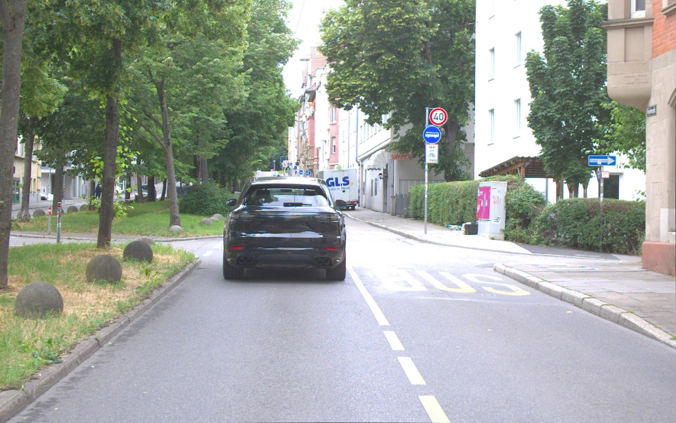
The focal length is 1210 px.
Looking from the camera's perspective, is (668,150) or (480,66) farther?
(480,66)

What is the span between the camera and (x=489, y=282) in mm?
20508

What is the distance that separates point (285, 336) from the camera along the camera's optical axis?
40.5 feet

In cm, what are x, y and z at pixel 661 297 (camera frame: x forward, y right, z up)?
(1674, 452, -124)

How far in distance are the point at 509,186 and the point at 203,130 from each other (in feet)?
53.2

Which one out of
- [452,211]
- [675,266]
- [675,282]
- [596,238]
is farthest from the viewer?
[452,211]

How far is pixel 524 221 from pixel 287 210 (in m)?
19.8

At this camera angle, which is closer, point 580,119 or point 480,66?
point 580,119

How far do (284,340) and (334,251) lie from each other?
19.4 feet

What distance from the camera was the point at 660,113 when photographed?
22.1 m

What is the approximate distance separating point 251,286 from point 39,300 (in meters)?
6.25

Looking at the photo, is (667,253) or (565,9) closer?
(667,253)

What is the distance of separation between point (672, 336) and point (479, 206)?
29.4 metres

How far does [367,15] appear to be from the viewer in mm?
56576

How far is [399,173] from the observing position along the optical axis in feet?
232

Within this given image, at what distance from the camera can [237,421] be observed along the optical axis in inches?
315

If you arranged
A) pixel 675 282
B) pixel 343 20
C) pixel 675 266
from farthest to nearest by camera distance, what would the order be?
pixel 343 20 > pixel 675 266 > pixel 675 282

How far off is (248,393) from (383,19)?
51.4 m

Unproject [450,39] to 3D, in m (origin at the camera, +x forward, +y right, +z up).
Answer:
(63.77, 6.05, 8.81)

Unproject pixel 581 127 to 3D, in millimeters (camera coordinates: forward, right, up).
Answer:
(36350, 7398, 2376)

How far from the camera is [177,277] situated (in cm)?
1802

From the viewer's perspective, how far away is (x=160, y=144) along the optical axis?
1822 inches

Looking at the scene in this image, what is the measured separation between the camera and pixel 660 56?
21.9m
